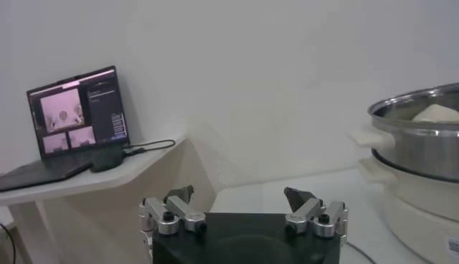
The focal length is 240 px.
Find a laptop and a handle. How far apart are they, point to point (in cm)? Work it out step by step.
Laptop: pixel (77, 112), depth ≈ 76.1 cm
Handle: pixel (376, 174), depth ≈ 36.9 cm
Gap across the image ≈ 74.2 cm
Depth gap = 76.1 - 36.9 = 39.2 cm
Distance = √(gap across the image² + depth gap²) = √(74.2² + 39.2²) = 83.9 cm
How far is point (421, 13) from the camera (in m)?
0.595
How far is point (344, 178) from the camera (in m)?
0.645
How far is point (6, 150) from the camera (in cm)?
87.9
